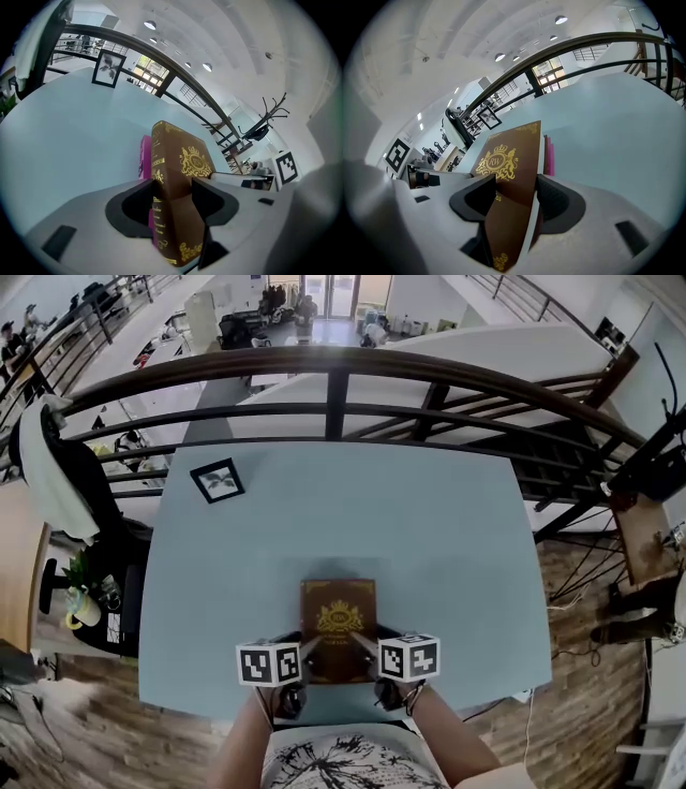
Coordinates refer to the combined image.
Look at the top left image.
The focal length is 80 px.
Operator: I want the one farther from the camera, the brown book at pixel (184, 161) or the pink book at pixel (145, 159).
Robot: the pink book
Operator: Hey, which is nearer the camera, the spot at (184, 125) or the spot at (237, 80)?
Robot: the spot at (184, 125)
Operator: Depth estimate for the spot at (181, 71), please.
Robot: 515mm
